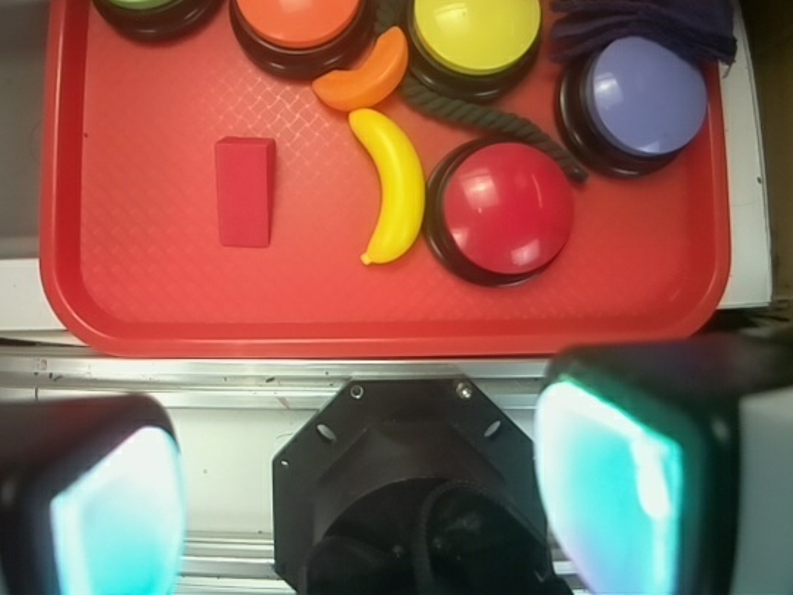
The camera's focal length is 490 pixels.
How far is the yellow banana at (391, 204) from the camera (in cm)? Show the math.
Physical size ~ 8.2 cm
Opposite edges: (383, 114), (396, 259)
Size in the image = sqrt((396 - 383)**2 + (259 - 114)**2) = 146 px
Distance = focal length * physical size / size in the image = 490 * 8.2 / 146 = 27.5 cm
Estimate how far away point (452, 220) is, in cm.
26.4
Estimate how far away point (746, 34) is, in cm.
30.7
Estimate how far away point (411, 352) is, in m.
0.279
